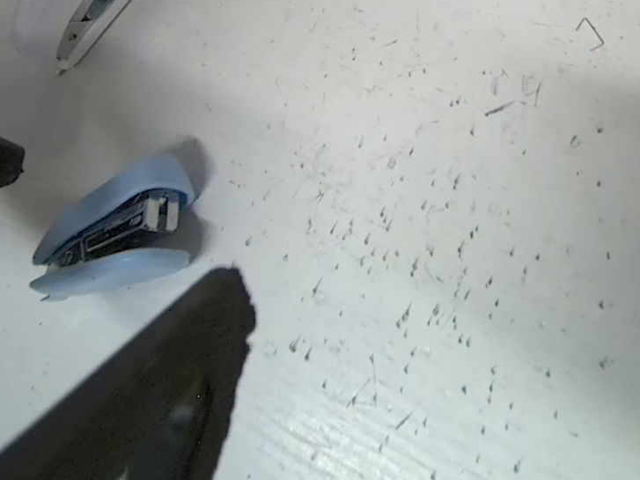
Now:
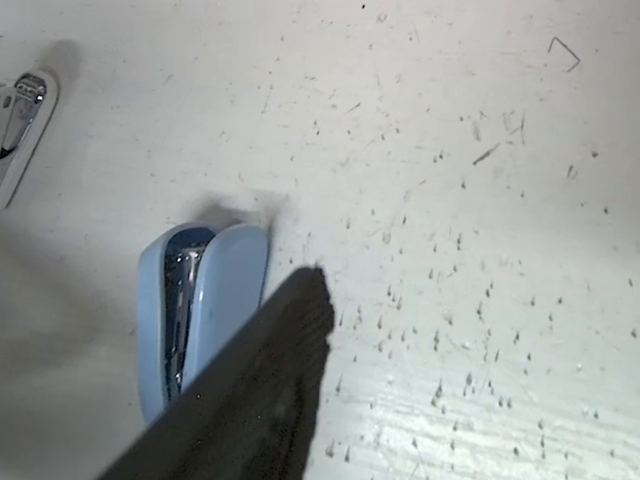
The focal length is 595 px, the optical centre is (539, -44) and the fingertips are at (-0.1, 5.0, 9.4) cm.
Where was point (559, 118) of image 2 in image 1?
[573, 90]
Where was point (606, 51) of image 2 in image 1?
[631, 40]
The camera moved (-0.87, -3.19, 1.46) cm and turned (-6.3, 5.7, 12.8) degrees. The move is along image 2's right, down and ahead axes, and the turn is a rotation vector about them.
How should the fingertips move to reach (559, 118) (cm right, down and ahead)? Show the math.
In image 1: (573, 90)
Lens distortion: small
Without the rotation = (573, 90) rotated by (6.3, -5.7, -12.8) degrees = (535, 19)
Shift in y = 19 − 118 = -99 px
Pixels from centre = 19 − (-44) = 63 px
Depth = (focal length × move down − pixels from centre × move ahead) / shift = (595 × (-3.19) − 63 × 1.46) / (-99) = (-1898.05 − 91.98) / (-99) = -1990.03 / (-99) = 20.1 cm
Right of the camera ≈ 0.7 cm
Down from the camera ≈ 5.1 cm
From the fingertips = (right, down, depth) − fingertips = (0.7, 5.1, 20.1) − (-0.1, 5.0, 9.4) = (0.8, 0.1, 10.7) cm
Between the fingers? no
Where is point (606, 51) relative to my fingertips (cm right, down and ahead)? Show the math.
In image 1: (631, 40)
Lens distortion: small
Without the rotation = (631, 40) rotated by (6.3, -5.7, -12.8) degrees = (580, -42)
Shift in y = -42 − 51 = -93 px
Pixels from centre = -42 − (-44) = 2 px
Depth = (focal length × move down − pixels from centre × move ahead) / shift = (595 × (-3.19) − 2 × 1.46) / (-93) = (-1898.05 − 2.92) / (-93) = -1900.97 / (-93) = 20.4 cm
Right of the camera ≈ 2.3 cm
Down from the camera ≈ 3.1 cm
From the fingertips = (right, down, depth) − fingertips = (2.3, 3.1, 20.4) − (-0.1, 5.0, 9.4) = (2.4, -1.9, 11.0) cm
Between the fingers? no
